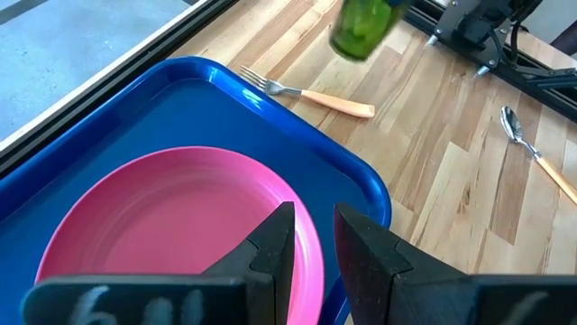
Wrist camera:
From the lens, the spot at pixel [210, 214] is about 31.6 centimeters away.
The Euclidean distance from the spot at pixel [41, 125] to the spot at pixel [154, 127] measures 11.3 centimeters.
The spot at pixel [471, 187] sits 42.1 centimeters from the camera.
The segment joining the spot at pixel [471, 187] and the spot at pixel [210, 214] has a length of 36.5 centimeters.
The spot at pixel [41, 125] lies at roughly 31.4 centimeters from the camera.
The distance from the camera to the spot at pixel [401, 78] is 48.6 centimeters.
